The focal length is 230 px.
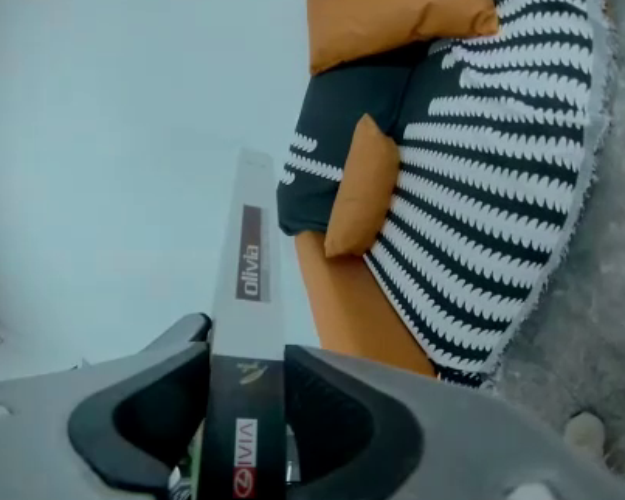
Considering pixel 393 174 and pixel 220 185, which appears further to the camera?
pixel 220 185

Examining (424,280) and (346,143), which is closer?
(424,280)

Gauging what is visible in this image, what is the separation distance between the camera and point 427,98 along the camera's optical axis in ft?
1.82

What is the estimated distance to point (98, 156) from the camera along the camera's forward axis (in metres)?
0.63

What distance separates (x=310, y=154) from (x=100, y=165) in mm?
845

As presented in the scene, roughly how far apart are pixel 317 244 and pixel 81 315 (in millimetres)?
1471

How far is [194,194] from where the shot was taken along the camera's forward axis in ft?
2.64

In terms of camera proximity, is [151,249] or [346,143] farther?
[151,249]

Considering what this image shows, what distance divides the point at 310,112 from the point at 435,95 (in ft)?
1.24

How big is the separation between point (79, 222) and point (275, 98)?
3.378ft

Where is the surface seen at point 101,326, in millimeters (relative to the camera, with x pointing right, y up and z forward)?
(-1236, -513, 1032)

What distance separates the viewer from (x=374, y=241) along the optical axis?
0.69 meters

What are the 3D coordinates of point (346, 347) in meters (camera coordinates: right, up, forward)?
(0.068, -0.179, 0.439)

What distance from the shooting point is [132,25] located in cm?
45.0

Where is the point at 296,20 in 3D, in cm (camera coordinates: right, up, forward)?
(0.0, 76.0, 59.4)

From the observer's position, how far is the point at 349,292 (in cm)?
57.2

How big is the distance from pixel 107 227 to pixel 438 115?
1254 millimetres

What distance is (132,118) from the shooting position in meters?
0.61

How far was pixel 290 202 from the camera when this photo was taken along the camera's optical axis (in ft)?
2.73

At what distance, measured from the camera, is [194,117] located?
0.67m

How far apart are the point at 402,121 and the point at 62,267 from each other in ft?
5.52
